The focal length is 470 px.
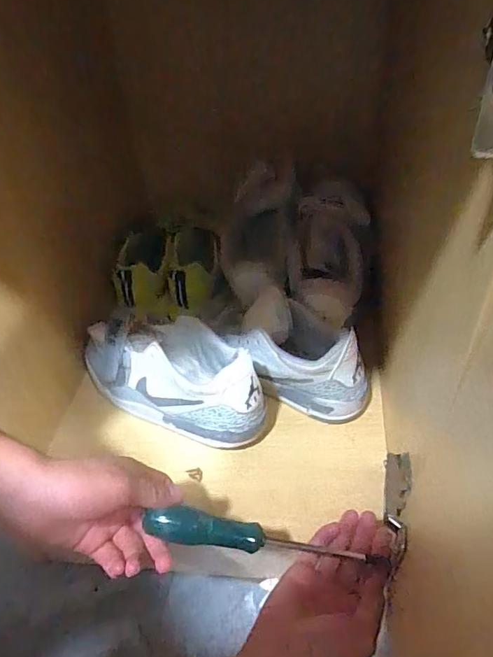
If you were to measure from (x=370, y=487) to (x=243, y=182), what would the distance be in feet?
1.475

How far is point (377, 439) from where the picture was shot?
51.8 centimetres

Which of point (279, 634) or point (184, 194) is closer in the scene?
point (279, 634)

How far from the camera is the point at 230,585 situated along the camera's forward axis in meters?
0.510

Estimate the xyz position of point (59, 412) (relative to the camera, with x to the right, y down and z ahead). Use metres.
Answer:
(-0.220, 0.100, 0.567)

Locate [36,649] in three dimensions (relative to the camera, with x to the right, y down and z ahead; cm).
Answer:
(-21.4, 32.9, 48.4)

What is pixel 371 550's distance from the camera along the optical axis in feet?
1.239

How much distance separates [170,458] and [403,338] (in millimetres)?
292

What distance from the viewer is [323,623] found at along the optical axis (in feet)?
1.114

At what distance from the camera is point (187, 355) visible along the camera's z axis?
0.580 metres

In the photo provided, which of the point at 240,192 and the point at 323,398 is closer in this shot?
the point at 323,398

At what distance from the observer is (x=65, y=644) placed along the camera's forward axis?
48.3 centimetres

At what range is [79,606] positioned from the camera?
20.02 inches

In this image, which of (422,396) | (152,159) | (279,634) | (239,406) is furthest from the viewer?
(152,159)

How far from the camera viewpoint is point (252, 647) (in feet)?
1.098

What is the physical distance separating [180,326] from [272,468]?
193 mm

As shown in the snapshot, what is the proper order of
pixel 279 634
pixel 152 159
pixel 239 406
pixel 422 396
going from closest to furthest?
pixel 279 634, pixel 239 406, pixel 422 396, pixel 152 159

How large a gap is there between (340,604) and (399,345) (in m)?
0.275

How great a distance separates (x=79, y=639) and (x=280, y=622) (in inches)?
10.36

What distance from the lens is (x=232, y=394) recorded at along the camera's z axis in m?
0.475

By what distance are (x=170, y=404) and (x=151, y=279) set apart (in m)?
0.212

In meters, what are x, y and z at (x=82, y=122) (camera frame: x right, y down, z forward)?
(-0.196, -0.247, 0.584)

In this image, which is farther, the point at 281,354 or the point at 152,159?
the point at 152,159
